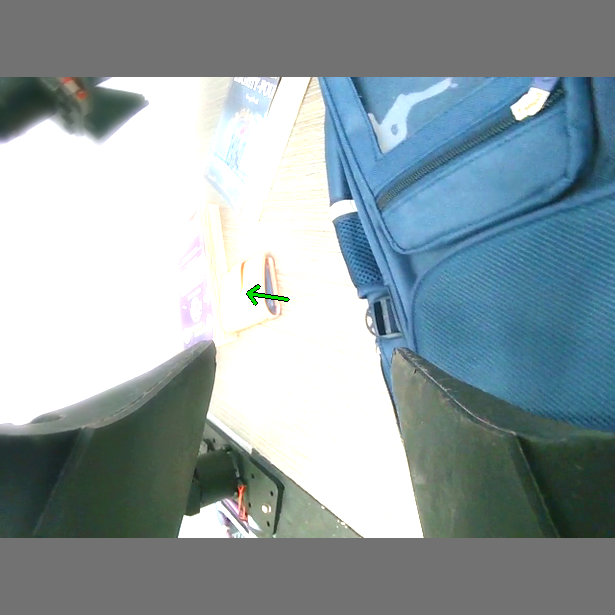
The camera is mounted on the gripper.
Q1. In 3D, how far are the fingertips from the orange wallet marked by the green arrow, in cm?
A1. About 31.0 cm.

